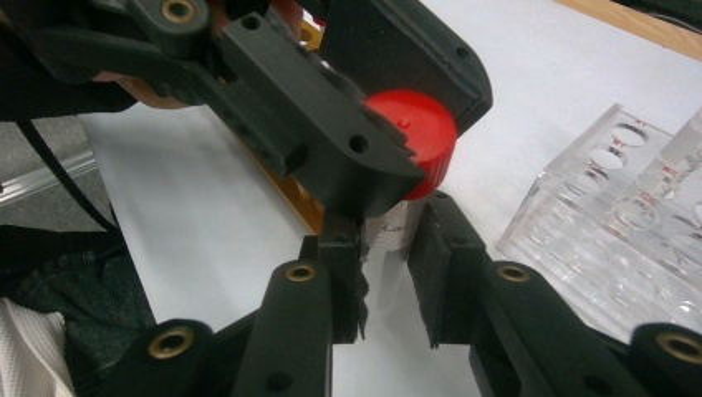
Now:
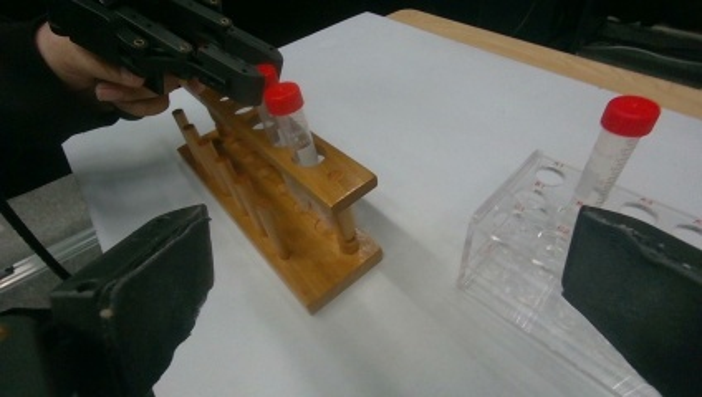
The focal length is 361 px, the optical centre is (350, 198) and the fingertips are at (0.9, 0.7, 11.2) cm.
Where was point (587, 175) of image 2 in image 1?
[680, 140]
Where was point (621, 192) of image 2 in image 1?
out of view
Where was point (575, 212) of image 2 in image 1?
[659, 178]
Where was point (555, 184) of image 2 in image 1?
[636, 144]
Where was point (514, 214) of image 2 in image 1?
[586, 173]
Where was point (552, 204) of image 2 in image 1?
[631, 166]
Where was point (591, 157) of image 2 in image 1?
[690, 124]
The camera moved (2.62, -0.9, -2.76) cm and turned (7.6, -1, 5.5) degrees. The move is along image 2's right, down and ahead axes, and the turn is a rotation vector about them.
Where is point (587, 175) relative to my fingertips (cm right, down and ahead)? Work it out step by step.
Match in image 1: (680, 140)
Lens distortion: small
With the camera's turn undone = (680, 140) rotated by (-7.6, 1, -5.5) degrees = (681, 156)
Parallax in x = 681 − 587 = 94 px
Pixels from centre = 681 − 350 = 331 px
Depth = (focal length × move right − pixels from centre × move ahead) ÷ parallax = (361 × 2.62 − 331 × (-2.76)) ÷ 94 = (945.82 − (-913.56)) ÷ 94 = 1859.38 ÷ 94 = 19.8 cm
Right of the camera = (x − centre x) × depth ÷ focal length = (587 − 350) × 19.8 ÷ 361 = 13.0 cm
Down from the camera = (y − centre y) × depth ÷ focal length = (175 − 198) × 19.8 ÷ 361 = -1.3 cm
From the fingertips = (right, down, depth) − fingertips = (13.0, -1.3, 19.8) − (0.9, 0.7, 11.2) = (12.1, -2.0, 8.6) cm
Between the fingers? no
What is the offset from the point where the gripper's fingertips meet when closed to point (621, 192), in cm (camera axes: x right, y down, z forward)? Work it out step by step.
Match in image 1: out of view, so can't triangulate
Estimated depth ≈ 20.4 cm
Right of the camera ≈ 15.5 cm
Down from the camera ≈ -0.3 cm
From the fingertips = (right, down, depth) − fingertips = (15.5, -0.3, 20.4) − (0.9, 0.7, 11.2) = (14.6, -1.0, 9.2) cm
Between the fingers? no
